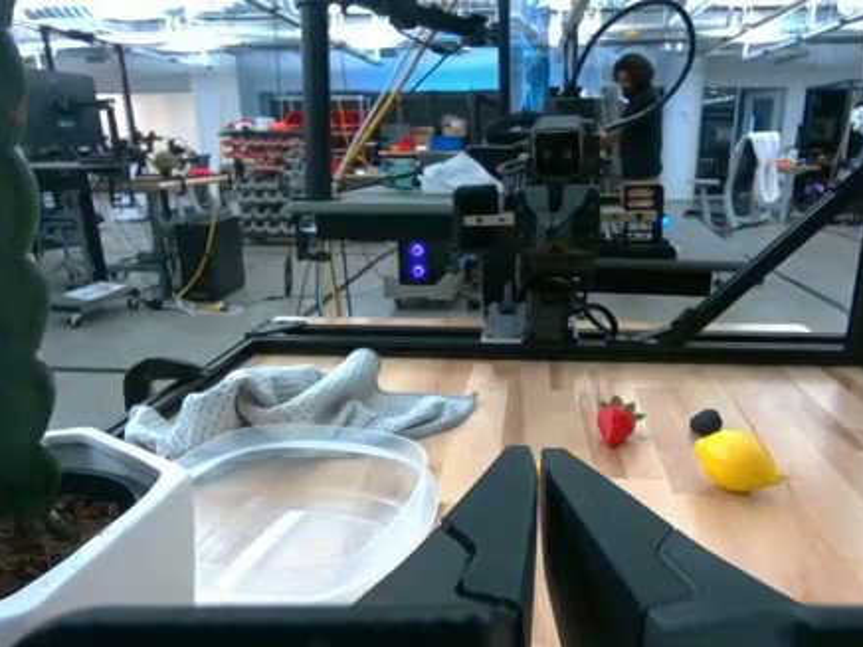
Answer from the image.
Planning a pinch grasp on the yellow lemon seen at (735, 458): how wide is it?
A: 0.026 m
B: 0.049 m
B
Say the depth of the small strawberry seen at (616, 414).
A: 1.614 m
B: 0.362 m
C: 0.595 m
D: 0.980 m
C
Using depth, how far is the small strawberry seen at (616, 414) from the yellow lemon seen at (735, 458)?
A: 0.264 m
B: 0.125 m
B
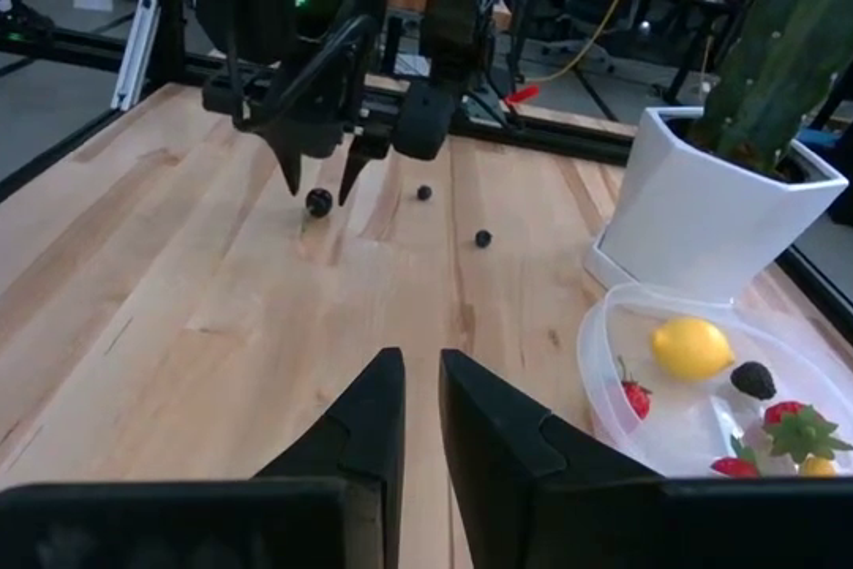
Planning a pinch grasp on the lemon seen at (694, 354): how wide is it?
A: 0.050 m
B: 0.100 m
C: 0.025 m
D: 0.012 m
A
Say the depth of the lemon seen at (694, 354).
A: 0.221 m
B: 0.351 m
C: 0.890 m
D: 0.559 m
B
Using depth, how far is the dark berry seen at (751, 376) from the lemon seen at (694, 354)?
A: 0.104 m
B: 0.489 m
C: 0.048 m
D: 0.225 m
C
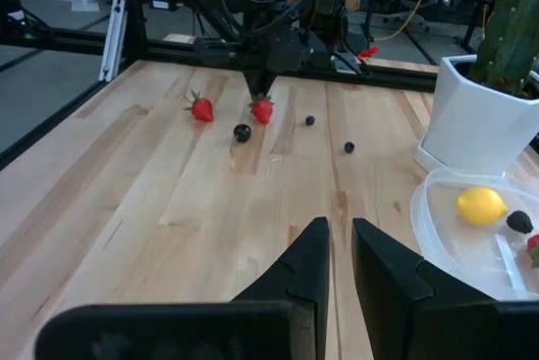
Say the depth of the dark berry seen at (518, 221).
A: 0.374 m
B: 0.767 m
A
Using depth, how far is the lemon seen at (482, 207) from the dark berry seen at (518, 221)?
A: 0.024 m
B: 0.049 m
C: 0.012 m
B
